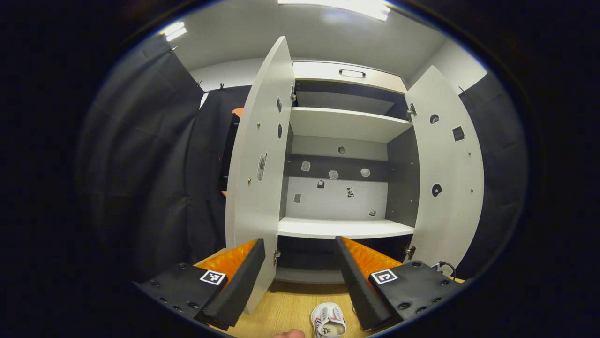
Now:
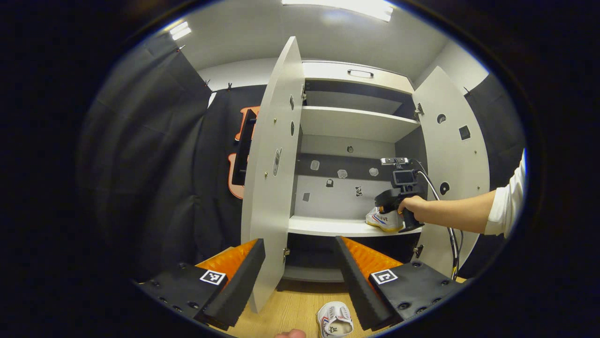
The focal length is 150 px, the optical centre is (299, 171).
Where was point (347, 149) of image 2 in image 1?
[338, 150]
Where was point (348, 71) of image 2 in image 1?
[340, 71]
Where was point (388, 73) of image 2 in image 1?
[381, 73]
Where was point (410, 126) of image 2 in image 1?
[402, 126]
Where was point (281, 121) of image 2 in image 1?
[265, 125]
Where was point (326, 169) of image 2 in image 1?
[317, 170]
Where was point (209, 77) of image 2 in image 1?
[201, 78]
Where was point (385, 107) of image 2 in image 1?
[377, 107]
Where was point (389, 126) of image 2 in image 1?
[381, 127]
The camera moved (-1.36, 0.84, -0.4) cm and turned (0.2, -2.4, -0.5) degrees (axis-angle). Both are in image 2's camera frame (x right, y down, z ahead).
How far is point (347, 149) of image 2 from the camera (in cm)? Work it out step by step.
Match in image 1: (338, 150)
Lens distortion: small
With the camera's turn undone = (338, 150) rotated by (-0.2, 2.4, 0.5) degrees = (345, 151)
Shift in x = 345 − 347 = -2 px, too small to triangulate
Depth ≈ 61.4 cm
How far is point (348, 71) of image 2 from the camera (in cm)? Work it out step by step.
Match in image 1: (340, 71)
Lens distortion: too large to triangulate
Depth ≈ 51.2 cm
